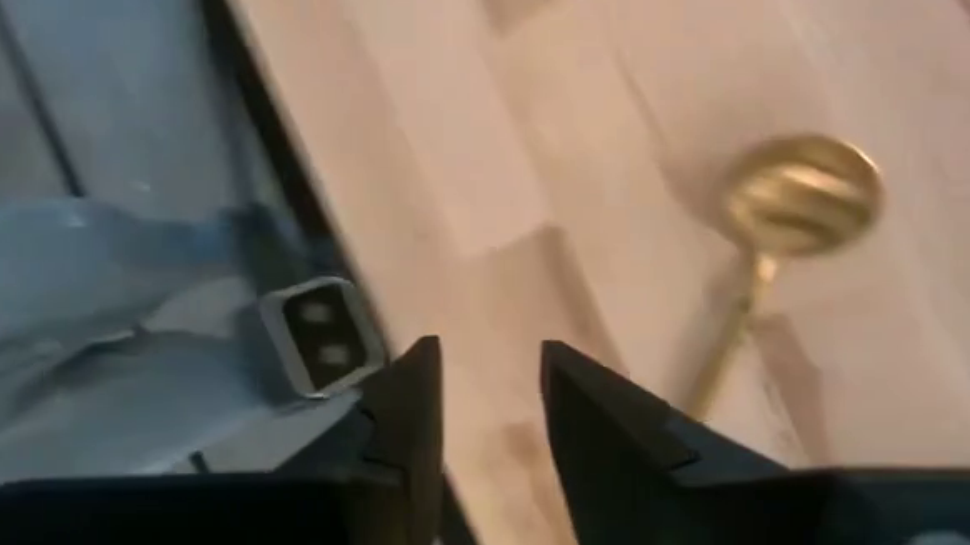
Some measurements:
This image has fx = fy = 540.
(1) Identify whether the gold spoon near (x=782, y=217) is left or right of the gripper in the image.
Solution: right
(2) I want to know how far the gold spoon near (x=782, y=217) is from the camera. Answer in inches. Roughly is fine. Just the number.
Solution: 6
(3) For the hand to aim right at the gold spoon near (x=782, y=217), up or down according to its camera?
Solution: up
